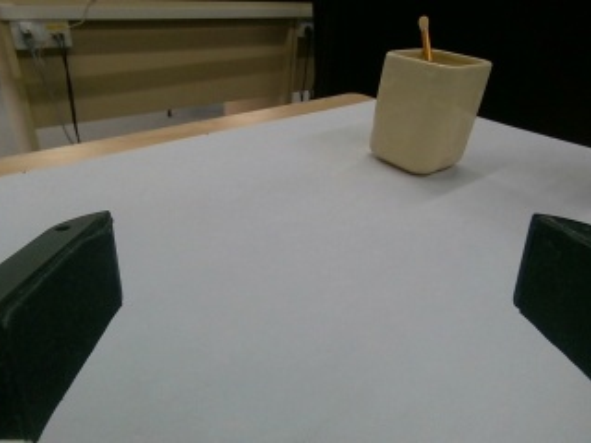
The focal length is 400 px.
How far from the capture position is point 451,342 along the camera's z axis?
0.235m

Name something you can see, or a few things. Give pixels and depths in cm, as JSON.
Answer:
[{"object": "cup", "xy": [429, 109], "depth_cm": 38.6}]

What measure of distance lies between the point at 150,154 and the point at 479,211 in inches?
13.08

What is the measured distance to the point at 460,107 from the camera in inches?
15.45

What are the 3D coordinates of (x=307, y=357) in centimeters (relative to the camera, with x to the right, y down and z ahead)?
(0.6, 7.3, 21.6)

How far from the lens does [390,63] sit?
399 millimetres

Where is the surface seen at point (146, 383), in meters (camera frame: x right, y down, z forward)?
(-0.073, 0.079, 0.192)

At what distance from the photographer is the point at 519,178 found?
0.444 metres

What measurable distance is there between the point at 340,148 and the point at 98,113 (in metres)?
1.329

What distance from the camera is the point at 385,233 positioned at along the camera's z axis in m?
0.328

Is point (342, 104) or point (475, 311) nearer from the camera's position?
point (475, 311)

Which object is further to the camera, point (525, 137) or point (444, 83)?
point (525, 137)

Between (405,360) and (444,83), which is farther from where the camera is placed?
(444,83)

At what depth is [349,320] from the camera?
0.795 feet

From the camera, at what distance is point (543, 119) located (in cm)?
96.7

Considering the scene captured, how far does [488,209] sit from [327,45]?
1356mm

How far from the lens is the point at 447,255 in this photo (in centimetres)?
30.9

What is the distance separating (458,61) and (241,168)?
255 mm
